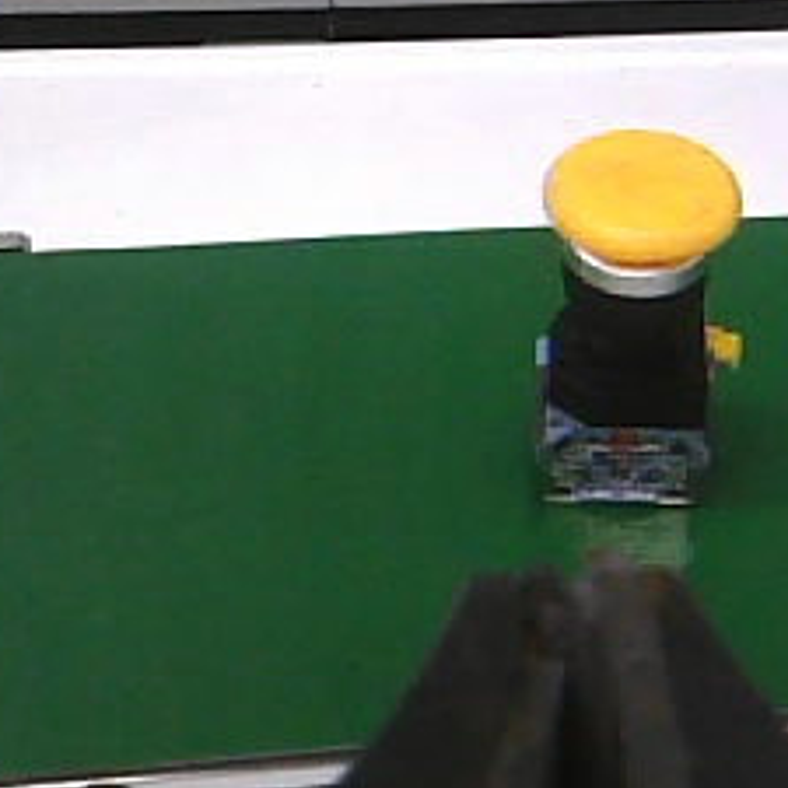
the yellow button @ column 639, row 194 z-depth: 31.4 cm.
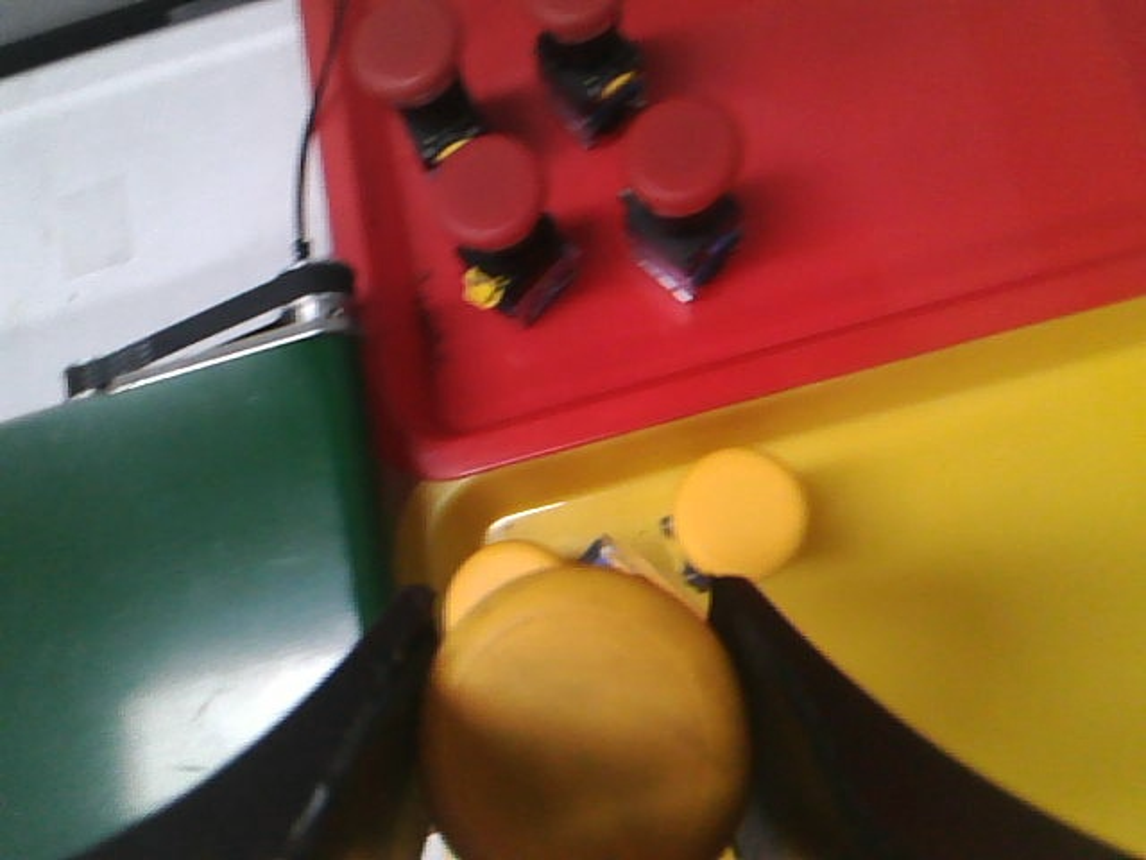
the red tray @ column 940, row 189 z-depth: 34.3 cm.
